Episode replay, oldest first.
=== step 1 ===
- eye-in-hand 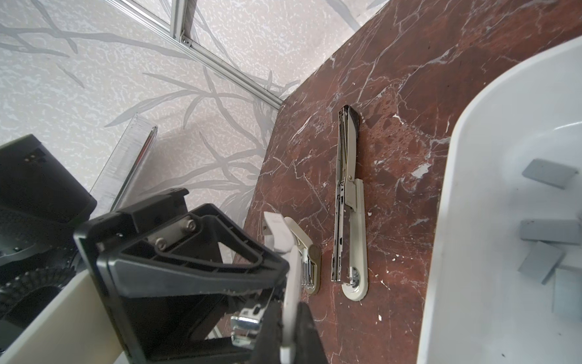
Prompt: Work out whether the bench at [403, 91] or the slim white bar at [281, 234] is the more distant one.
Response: The bench.

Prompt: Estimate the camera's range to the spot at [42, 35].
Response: 21.9 inches.

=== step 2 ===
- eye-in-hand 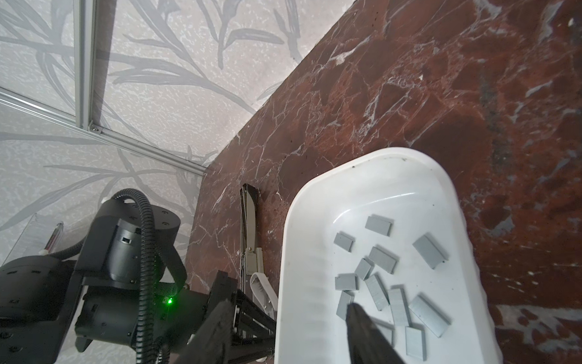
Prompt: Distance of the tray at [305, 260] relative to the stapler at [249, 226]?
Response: 7.4 inches.

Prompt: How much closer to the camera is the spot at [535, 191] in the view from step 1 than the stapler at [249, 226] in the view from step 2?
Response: 9.4 inches.

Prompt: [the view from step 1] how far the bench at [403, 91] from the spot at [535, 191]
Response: 8.1 inches.

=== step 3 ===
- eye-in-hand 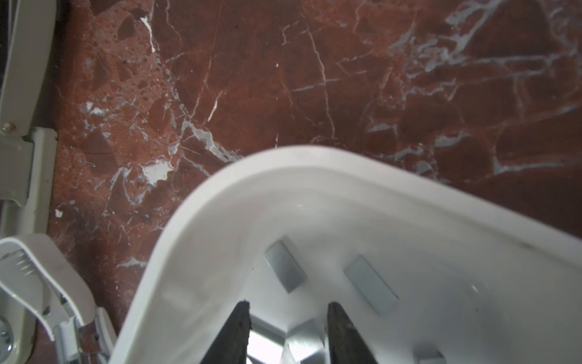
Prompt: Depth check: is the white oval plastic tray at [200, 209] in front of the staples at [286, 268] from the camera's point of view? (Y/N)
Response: Y.

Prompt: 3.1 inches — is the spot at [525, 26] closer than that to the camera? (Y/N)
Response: N.

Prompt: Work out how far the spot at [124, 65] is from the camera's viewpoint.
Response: 6.0 inches.

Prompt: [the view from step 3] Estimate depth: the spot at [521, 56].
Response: 4.8 inches.

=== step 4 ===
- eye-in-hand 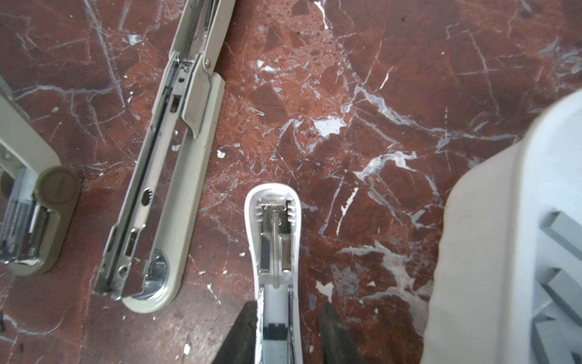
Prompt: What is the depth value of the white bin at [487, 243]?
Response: 3.5 inches.

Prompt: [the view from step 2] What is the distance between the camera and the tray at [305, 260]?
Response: 9.7 inches.

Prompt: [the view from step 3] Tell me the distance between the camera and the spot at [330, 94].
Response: 5.2 inches.

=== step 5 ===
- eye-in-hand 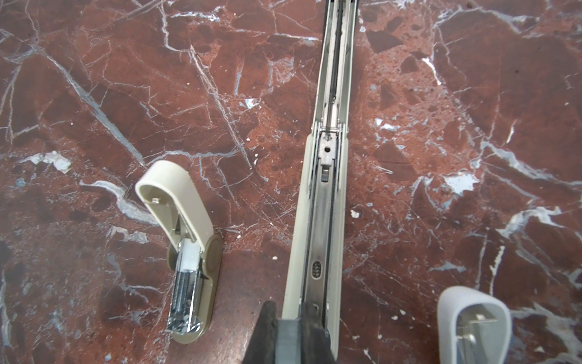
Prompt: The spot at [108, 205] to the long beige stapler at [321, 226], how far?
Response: 7.0 inches.

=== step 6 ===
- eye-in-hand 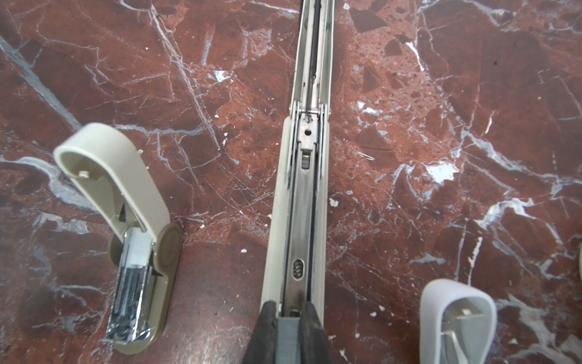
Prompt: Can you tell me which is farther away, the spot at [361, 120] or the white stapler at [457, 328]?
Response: The spot at [361, 120].

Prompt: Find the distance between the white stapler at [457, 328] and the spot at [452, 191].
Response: 3.1 inches.

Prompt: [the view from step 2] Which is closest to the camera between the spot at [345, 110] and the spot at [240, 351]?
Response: The spot at [240, 351].

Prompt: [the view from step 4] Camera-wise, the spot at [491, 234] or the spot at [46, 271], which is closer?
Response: The spot at [491, 234].

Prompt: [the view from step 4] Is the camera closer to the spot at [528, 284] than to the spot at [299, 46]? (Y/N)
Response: Y.

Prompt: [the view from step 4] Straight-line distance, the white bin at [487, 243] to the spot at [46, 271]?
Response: 9.6 inches.

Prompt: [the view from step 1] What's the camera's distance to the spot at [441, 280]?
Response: 5.7 inches.

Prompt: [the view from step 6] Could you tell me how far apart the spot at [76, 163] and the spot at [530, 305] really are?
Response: 9.5 inches.

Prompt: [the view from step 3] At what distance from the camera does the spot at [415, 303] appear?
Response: 4.4 inches.

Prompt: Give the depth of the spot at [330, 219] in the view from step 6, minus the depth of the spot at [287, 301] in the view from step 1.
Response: 2.2 inches.

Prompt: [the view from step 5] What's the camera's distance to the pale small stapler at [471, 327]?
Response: 4.5 inches.

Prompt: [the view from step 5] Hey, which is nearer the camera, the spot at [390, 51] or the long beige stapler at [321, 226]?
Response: The long beige stapler at [321, 226].

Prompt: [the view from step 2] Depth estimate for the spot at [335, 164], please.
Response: 12.4 inches.

